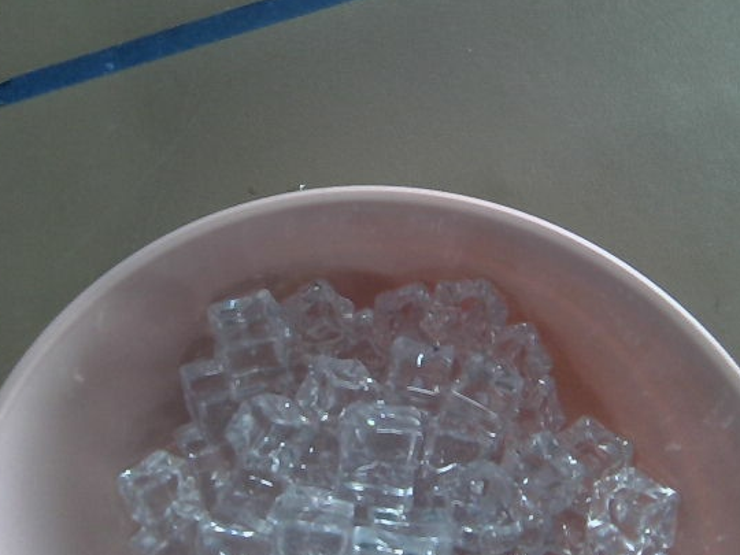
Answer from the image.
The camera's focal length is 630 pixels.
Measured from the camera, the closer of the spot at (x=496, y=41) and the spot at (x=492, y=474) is the spot at (x=492, y=474).
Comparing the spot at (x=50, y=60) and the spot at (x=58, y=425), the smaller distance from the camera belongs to the spot at (x=58, y=425).
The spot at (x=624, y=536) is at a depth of 187 mm.
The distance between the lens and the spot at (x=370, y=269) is 193 mm.
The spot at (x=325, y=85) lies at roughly 242 mm from the camera.
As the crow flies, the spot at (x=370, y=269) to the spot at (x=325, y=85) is 88 mm.
